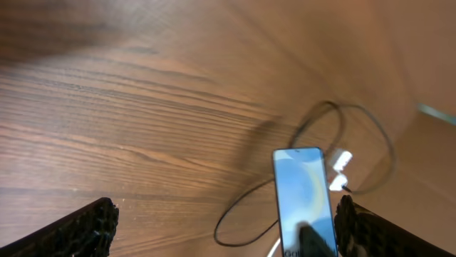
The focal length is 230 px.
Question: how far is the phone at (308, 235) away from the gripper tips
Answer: About 26.8 centimeters.

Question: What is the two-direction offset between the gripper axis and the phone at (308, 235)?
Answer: Right 10.9 centimeters; down 19.5 centimeters.

